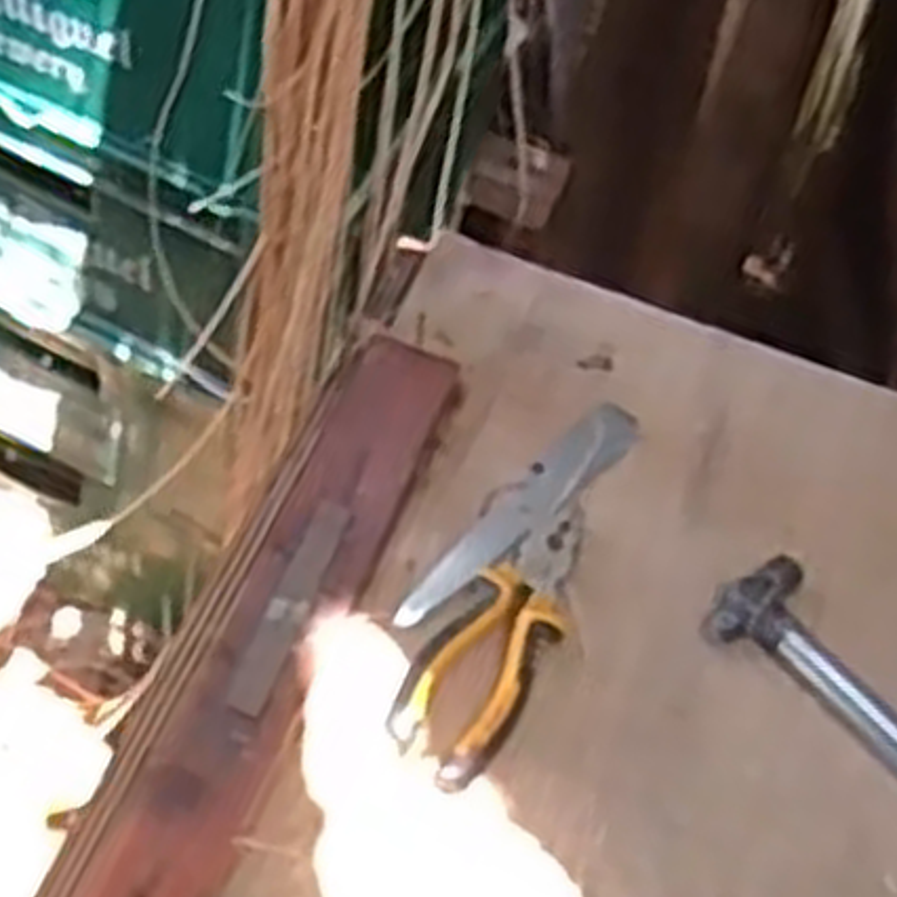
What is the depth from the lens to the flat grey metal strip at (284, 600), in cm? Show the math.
Opposite edges: (341, 504), (236, 714)
Actual size across the view ≈ 10.9 cm
Size in the image = √((341 - 236)² + (714 - 504)²) = 235 px
Focal length ≈ 1600 px
Distance from the camera = focal length · actual size / size in the image = 1600 · 10.9 / 235 = 74.2 cm
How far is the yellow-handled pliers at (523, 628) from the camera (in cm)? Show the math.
Opposite edges: (578, 507), (417, 750)
Actual size across the view ≈ 13.5 cm
Size in the image = √((578 - 417)² + (750 - 507)²) = 291 px
Distance from the camera = focal length · actual size / size in the image = 1600 · 13.5 / 291 = 74.2 cm
